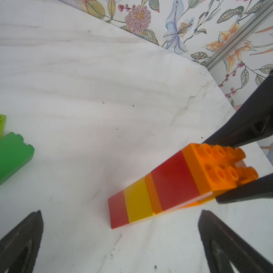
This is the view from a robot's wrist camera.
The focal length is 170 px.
### After going 11 cm forward, am I still short of the green brick near <3, 157>? True or false?
False

### do i go right to grab the green brick near <3, 157>? True or false?
False

